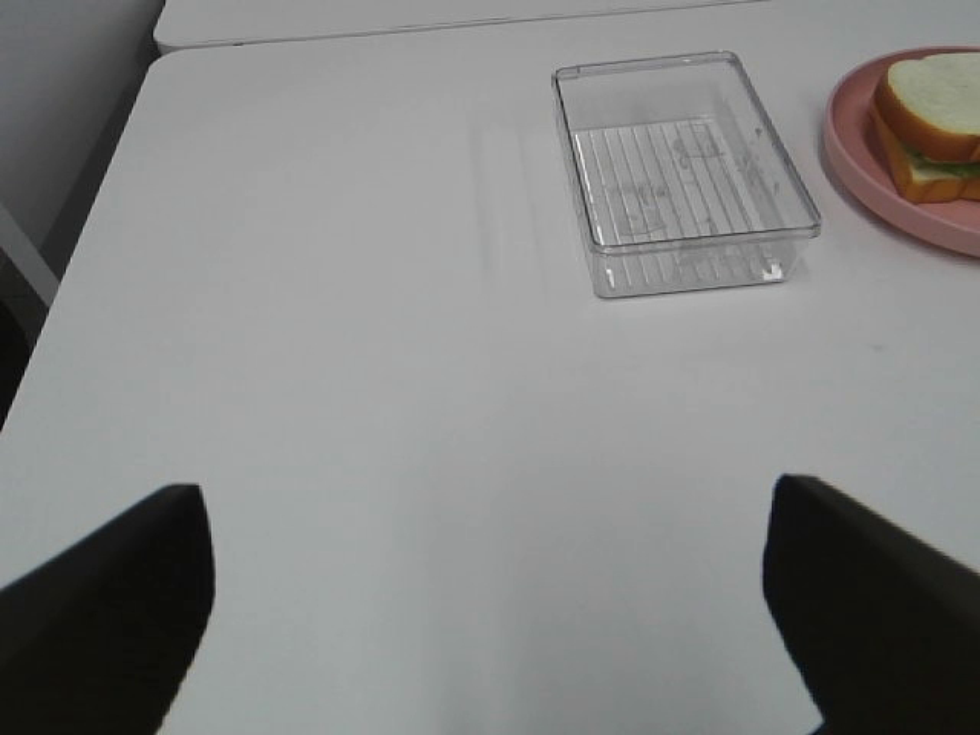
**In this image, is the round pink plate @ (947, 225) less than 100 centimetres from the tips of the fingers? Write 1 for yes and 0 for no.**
1

